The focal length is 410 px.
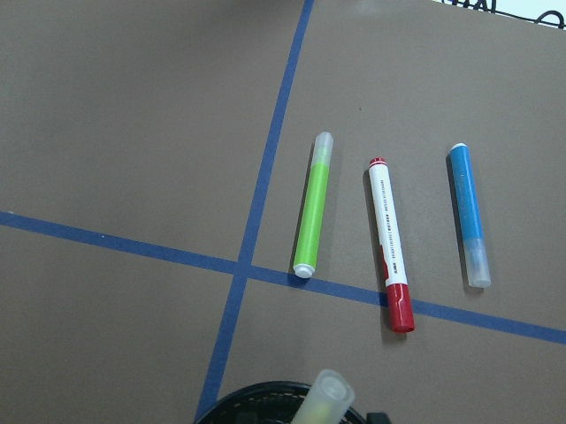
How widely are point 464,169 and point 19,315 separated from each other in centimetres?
34.9

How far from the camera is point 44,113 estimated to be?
345mm

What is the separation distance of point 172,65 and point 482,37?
35.1 cm

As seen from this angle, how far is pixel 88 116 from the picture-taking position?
0.349 metres

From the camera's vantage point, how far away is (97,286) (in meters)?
0.274

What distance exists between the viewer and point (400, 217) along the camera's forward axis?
0.330m

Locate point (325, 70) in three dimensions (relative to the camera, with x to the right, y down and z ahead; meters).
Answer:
(0.042, -0.144, 0.412)

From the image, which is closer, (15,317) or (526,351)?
(15,317)

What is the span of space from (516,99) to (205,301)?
0.372 metres

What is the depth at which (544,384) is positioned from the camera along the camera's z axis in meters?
0.272

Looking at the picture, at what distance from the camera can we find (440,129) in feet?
1.269

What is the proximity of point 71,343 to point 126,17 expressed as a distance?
330mm

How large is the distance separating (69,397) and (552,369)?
311mm

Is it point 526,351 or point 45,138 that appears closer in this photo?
point 526,351

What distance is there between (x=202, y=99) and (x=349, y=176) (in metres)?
0.150

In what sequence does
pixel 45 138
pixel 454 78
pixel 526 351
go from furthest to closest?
pixel 454 78
pixel 45 138
pixel 526 351

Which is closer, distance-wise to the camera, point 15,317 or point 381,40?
point 15,317

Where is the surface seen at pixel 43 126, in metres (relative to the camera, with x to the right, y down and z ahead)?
(-0.197, -0.072, 0.338)

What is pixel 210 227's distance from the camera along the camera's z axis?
30.6 cm

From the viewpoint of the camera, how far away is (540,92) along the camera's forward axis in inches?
17.01

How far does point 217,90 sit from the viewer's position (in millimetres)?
381

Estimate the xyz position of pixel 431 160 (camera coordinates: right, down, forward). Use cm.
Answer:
(13.2, -4.7, 36.5)

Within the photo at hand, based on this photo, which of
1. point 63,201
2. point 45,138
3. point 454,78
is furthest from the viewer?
point 454,78
